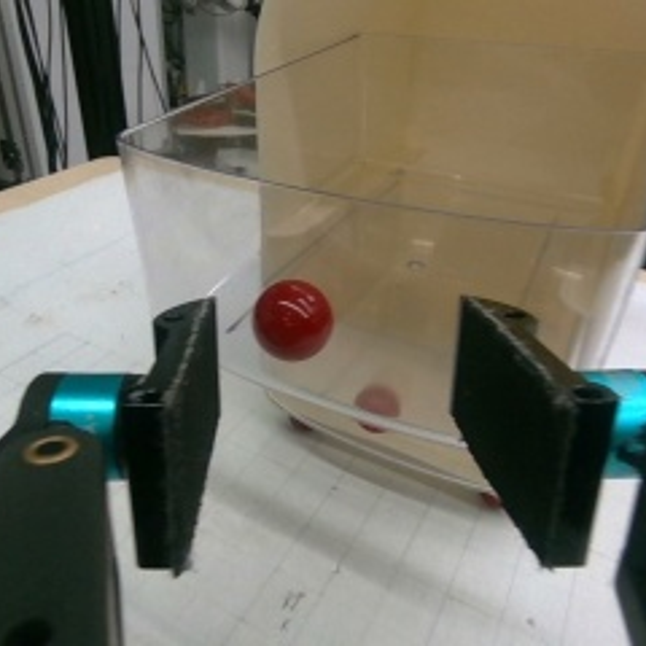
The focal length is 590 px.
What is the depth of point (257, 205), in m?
0.126
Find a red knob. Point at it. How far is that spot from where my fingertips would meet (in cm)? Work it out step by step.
Where the fingertips would meet: pixel (322, 356), depth ≈ 11.2 cm
Red knob: pixel (292, 321), depth ≈ 11.8 cm
Forward = object depth - fingertip depth = 11.8 - 11.2 = 0.6 cm
Right of the fingertips ≈ -0.6 cm
Down from the fingertips ≈ -0.7 cm
Straight-line distance = sqrt(forward^2 + right^2 + down^2) = sqrt(0.6^2 + (-0.6)^2 + (-0.7)^2) = 1.1 cm
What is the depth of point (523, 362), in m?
0.079
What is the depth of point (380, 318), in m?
0.128
